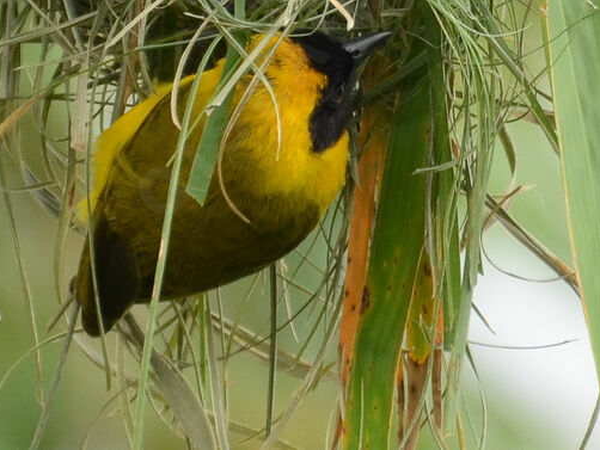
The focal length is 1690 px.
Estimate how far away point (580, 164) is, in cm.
45.2
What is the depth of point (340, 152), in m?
0.50
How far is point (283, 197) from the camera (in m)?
0.49
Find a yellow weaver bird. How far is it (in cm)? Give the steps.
Position in the image: (244, 180)
Edge pixels: (78, 297), (389, 36)
Size in the image = √((389 − 78)² + (297 − 36)²) = 406 px
Real size ≈ 12.0 cm
Depth = focal length × real size / size in the image = 1690 × 12.0 / 406 = 50.0 cm
